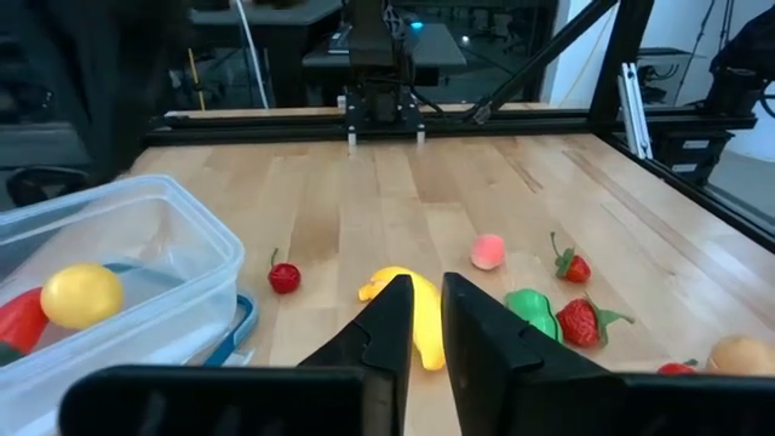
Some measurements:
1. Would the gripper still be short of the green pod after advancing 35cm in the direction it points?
Nope
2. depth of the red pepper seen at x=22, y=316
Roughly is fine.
Somewhere near 25cm.
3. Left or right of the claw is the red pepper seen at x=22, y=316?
I'd say left.
